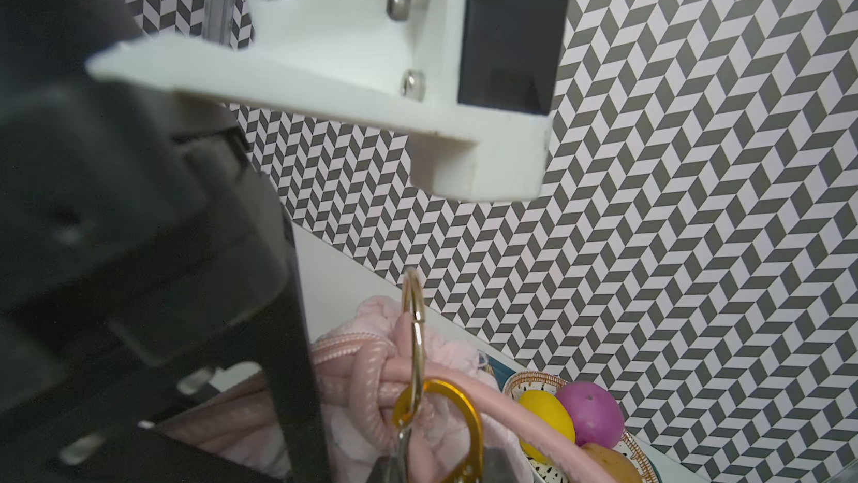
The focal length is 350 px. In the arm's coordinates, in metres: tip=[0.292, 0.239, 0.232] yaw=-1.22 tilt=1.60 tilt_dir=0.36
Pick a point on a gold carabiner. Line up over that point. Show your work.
Gold carabiner: at (466, 474)
Spot straight below the gripper: (421, 463)
Gap right in the image ≈ 0.006 m
Gap up in the image ≈ -0.010 m
Image right, in the arm's axes = (cos(yaw), sin(yaw)) = (cos(-1.22), sin(-1.22)) = (0.344, -0.939)
Image up, in the arm's axes = (-sin(yaw), cos(yaw)) = (0.939, 0.344)
Move = gap right × image right + gap up × image up = 0.006 × (0.344, -0.939) + (-0.010) × (0.939, 0.344) = (-0.007, -0.009) m
Target = tip + move = (0.292, 0.239) + (-0.007, -0.009) = (0.285, 0.230) m
Length of the move = √((-0.007)² + (-0.009)²) = 0.011 m
Lined up already (within 0.02 m)? 0.011 < 0.02, so yes
